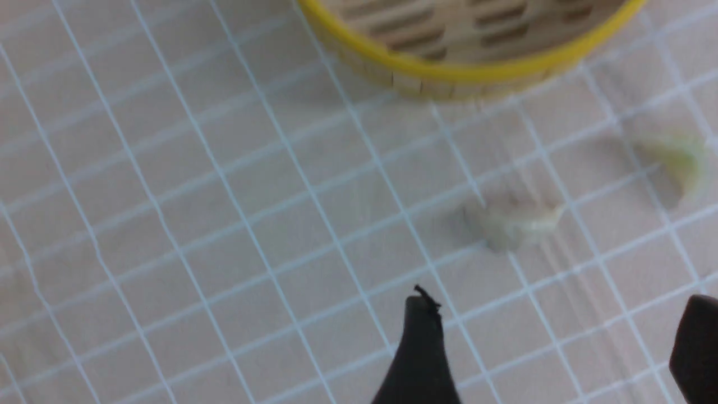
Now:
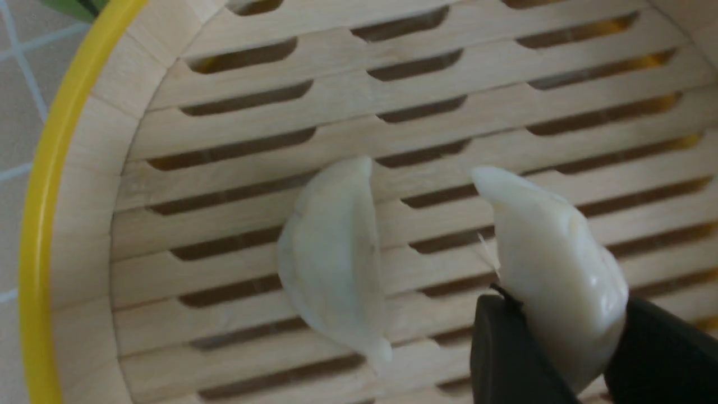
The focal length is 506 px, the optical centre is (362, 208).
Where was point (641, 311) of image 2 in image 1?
on the gripper
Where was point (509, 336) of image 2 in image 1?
on the gripper
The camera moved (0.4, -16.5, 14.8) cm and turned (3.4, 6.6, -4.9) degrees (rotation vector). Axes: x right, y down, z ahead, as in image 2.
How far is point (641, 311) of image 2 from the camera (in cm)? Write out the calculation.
Same point in image 1: it moves with the camera, so can't triangulate
Depth by eye ≈ 10.5 cm
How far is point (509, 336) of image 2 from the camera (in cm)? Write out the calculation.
Same point in image 1: it moves with the camera, so can't triangulate
Depth by eye ≈ 9.3 cm
